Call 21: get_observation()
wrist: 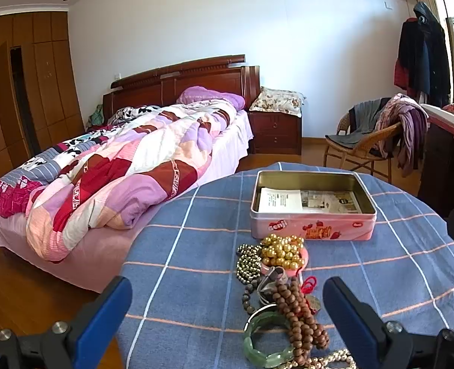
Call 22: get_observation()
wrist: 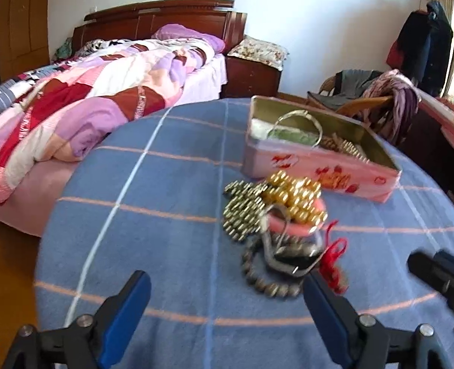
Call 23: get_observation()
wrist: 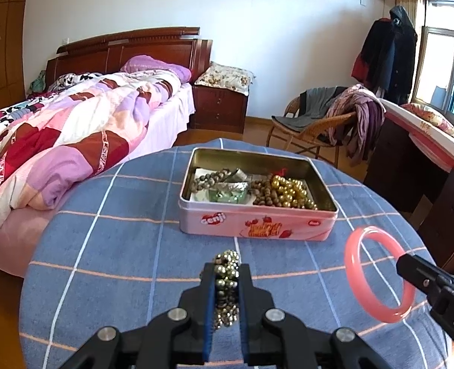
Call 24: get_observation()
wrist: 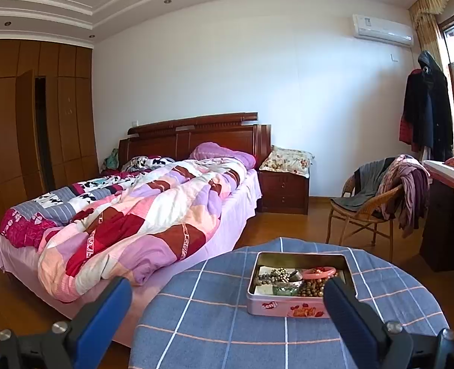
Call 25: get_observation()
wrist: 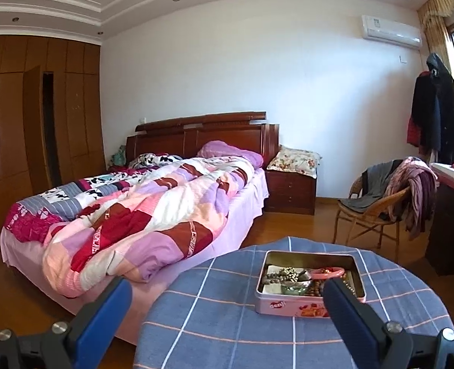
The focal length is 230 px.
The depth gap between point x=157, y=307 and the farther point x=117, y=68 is 264.1 centimetres.
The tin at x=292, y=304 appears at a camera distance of 33.3 centimetres.
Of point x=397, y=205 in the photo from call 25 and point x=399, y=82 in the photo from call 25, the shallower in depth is point x=397, y=205 in the photo from call 25.
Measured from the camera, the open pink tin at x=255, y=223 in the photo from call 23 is 26.4 centimetres away.
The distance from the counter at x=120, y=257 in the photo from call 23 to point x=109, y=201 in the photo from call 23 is 10.1 centimetres.
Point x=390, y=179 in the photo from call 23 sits 130.9 centimetres from the camera.
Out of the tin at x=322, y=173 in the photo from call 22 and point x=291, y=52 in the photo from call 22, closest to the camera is the tin at x=322, y=173 in the photo from call 22.
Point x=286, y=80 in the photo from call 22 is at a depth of 225.4 centimetres.
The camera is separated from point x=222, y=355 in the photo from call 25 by 26.7 centimetres.
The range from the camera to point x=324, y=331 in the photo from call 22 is 7.4 centimetres.
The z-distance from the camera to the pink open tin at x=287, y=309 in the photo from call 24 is 33.9 centimetres.
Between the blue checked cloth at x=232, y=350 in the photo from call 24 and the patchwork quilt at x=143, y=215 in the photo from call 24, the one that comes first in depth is the blue checked cloth.
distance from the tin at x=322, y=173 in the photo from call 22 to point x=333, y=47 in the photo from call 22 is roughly 244.3 centimetres
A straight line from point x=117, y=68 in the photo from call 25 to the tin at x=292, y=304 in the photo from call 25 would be 383.7 centimetres long.
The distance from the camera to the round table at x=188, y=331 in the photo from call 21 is 20.3 centimetres.
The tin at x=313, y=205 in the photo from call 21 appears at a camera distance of 40.7 centimetres.
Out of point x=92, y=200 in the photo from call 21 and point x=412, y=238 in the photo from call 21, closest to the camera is point x=412, y=238 in the photo from call 21.
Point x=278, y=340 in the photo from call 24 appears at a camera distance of 29.4 centimetres.
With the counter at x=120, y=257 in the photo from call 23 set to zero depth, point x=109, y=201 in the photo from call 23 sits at 6.9 centimetres.
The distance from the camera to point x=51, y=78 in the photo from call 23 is 194.0 centimetres.
